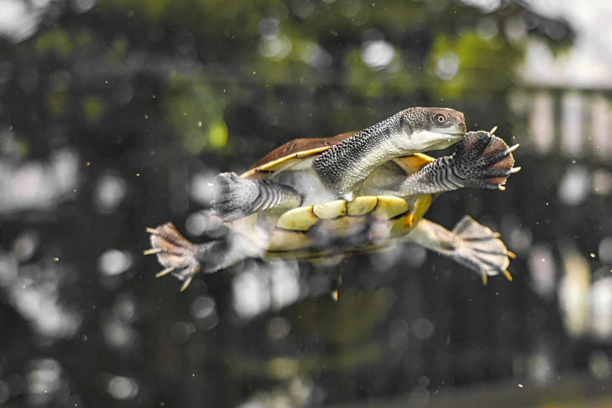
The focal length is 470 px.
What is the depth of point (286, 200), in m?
0.276
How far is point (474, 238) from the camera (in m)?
0.376
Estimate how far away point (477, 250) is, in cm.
37.2
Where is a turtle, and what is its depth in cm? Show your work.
Position in the image: (352, 199)
Edges: (150, 239), (518, 169)
Apparent size = sqrt((518 - 150)^2 + (239 - 169)^2) = 375 px
Actual size ≈ 22.0 cm
Distance = focal length * actual size / apparent size = 470 * 22.0 / 375 = 27.6 cm
